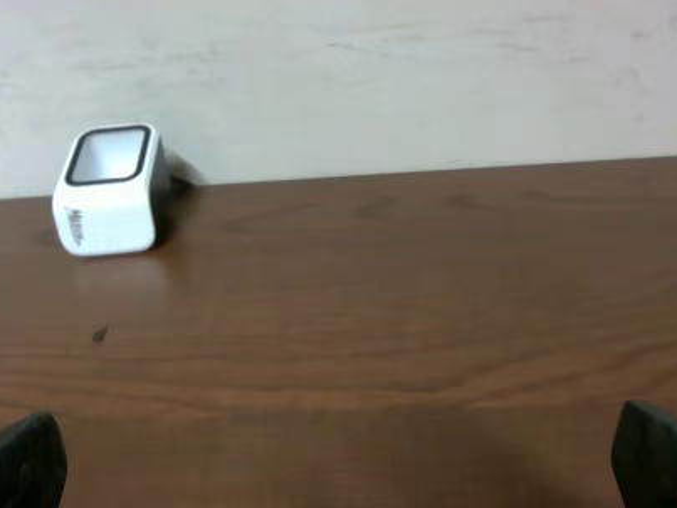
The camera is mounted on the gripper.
**Question:** I need the actual distance from the spot at x=652, y=308 to the spot at x=377, y=256, not the on-screen one.
**Answer:** approx. 20.7 cm

**Question:** What's the camera's distance to the spot at x=377, y=256?
**Answer:** approx. 46.5 cm

**Question:** Depth of the spot at x=620, y=293 from the viewer?
**Answer:** approx. 39.6 cm

**Question:** What is the distance between the camera and the spot at x=662, y=165?
**Answer:** approx. 58.1 cm

**Question:** Tell me how far it is between the spot at x=61, y=248 and the spot at x=444, y=96.
**Answer:** approx. 41.2 cm

**Question:** What's the z-distance of the spot at x=177, y=370 from the camera?
**Answer:** approx. 35.9 cm

**Question:** between the spot at x=652, y=308 and the spot at x=444, y=96 which is further from camera
**Answer:** the spot at x=444, y=96

**Question:** please estimate depth for the spot at x=61, y=248
**Answer:** approx. 52.0 cm

